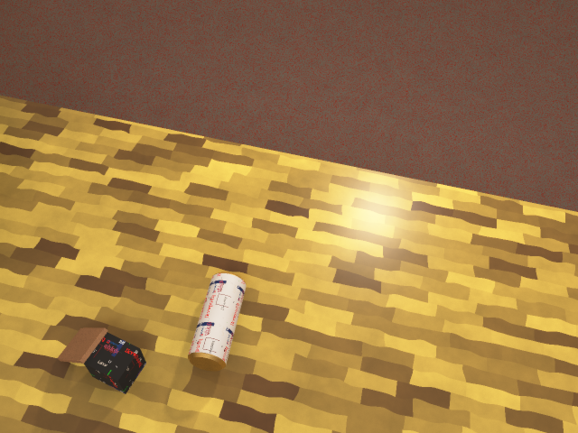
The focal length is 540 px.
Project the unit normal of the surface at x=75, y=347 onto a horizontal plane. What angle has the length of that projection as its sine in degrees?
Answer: about 43 deg
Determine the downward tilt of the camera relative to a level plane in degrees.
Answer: about 52 deg
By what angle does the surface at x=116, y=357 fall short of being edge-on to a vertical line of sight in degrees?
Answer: about 90 deg
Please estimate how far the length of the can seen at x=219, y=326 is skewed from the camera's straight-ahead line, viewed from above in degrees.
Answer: about 7 deg
